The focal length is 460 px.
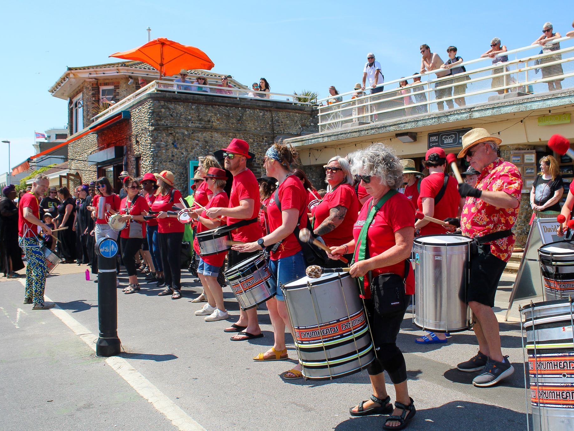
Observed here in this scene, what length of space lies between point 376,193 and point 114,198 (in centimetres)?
685

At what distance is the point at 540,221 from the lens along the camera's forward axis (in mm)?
5519

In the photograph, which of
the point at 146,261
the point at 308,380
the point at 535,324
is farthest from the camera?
the point at 146,261

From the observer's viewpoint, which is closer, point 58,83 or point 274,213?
point 274,213

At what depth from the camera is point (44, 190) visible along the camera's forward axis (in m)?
7.72

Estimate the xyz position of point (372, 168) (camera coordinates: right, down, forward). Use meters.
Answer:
(0.57, -0.31, 3.02)

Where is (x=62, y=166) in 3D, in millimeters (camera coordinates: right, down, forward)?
(-13813, -2988, 28758)

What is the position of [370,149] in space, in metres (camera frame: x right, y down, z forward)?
(0.57, -0.45, 3.11)

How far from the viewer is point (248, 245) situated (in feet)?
13.6

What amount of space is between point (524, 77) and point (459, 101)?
1.56m

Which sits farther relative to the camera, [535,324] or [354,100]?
[354,100]

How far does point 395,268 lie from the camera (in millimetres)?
3026

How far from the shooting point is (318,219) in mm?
4547

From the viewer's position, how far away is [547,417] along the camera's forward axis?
2.22 m

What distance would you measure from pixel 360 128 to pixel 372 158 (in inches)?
437

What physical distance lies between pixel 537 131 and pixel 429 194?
6453 millimetres

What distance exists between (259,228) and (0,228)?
7691mm

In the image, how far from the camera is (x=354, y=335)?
288 cm

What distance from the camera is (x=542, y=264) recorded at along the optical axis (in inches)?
162

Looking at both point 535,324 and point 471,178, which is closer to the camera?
point 535,324

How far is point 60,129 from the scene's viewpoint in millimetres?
61713

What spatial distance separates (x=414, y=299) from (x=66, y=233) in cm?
1148

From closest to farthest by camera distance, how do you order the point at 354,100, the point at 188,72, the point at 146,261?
the point at 146,261 → the point at 354,100 → the point at 188,72
